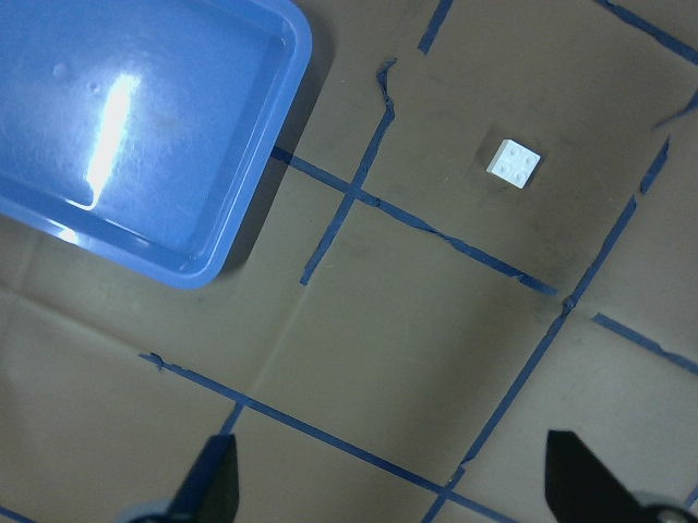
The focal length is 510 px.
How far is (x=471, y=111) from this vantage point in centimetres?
45.2

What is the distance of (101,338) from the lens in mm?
505

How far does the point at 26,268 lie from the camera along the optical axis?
0.49 meters

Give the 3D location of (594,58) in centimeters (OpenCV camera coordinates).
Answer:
(21.2, -17.8, 44.1)

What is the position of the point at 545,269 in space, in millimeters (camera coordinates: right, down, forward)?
(186, 8, 485)

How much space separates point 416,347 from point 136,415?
296mm

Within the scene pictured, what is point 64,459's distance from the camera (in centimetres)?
53.7

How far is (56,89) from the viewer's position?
17.69 inches

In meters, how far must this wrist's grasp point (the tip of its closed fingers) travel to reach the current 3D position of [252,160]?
0.32

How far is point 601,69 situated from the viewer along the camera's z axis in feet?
1.45

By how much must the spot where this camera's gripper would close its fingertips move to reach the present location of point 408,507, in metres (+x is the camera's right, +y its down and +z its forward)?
(0.050, 0.208, 0.387)

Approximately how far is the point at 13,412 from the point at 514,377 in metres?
0.52

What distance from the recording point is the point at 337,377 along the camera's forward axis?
512 mm

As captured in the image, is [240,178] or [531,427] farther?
[531,427]

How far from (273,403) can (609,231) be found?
1.209 ft

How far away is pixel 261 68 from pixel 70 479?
0.47m

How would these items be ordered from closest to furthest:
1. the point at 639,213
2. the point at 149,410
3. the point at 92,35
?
the point at 92,35
the point at 639,213
the point at 149,410

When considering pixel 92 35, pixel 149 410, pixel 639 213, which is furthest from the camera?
pixel 149 410

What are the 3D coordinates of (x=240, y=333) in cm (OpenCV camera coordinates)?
(-11.0, 7.2, 50.2)

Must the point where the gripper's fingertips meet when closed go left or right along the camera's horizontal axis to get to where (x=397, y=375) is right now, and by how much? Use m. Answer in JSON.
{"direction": "right", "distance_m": 0.035}

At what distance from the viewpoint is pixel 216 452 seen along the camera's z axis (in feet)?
0.44

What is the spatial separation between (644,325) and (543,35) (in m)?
0.29

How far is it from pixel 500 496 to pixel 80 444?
0.45m

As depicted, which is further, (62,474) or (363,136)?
(62,474)

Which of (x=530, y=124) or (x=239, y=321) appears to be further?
(x=239, y=321)

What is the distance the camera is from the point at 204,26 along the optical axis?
437 mm

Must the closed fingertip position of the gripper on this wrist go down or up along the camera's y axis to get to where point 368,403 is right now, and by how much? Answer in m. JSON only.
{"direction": "down", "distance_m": 0.088}
